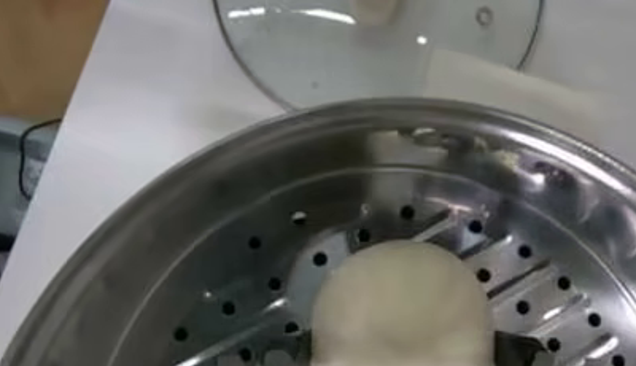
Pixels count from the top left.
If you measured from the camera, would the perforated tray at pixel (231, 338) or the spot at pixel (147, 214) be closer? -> Looks like the spot at pixel (147, 214).
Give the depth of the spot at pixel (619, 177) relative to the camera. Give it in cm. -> Somewhere near 18.9 centimeters.
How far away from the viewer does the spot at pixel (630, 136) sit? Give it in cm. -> Approximately 41.1 centimeters.
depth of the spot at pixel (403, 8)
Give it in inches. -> Somewhere near 17.7 inches.
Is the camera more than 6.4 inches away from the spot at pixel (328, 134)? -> Yes
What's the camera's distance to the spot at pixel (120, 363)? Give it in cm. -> The depth is 24.6 centimeters.
